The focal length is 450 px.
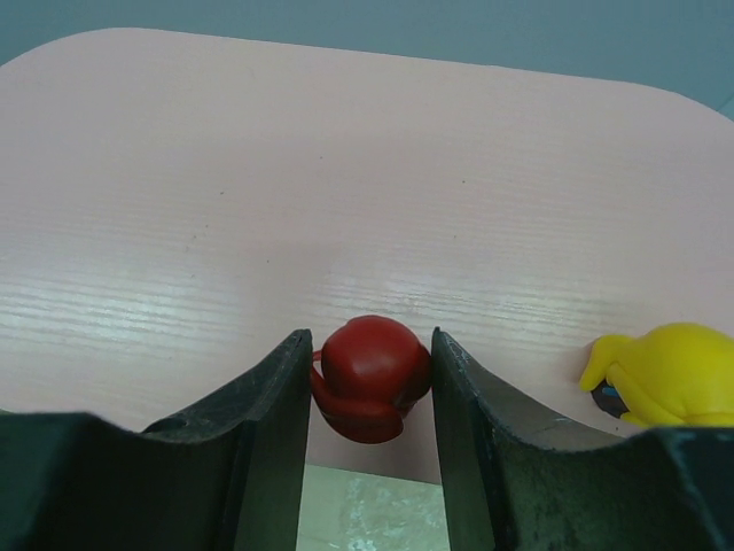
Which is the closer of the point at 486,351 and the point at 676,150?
the point at 486,351

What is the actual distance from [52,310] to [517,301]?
190 millimetres

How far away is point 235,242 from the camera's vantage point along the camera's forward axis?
0.617 feet

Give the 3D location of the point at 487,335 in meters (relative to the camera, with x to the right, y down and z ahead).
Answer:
(0.044, 0.021, 0.178)

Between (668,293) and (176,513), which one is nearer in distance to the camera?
(176,513)

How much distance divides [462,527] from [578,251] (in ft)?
0.45

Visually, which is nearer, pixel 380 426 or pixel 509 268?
pixel 380 426

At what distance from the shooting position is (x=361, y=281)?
183 mm

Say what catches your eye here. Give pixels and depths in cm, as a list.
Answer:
- red toy (373, 377): 12.7 cm
- yellow toy (665, 373): 12.9 cm

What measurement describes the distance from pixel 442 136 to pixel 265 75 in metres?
0.09

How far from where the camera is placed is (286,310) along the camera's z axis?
181mm

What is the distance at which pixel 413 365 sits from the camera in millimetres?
132

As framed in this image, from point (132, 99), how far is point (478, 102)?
159mm

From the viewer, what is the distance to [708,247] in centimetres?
18.6

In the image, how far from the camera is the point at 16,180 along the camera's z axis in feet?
0.65

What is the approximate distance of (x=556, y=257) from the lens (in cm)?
18.5

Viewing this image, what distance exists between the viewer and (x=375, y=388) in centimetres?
12.7

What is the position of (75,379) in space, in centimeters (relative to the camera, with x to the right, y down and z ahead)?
(-11.9, 3.8, 17.6)
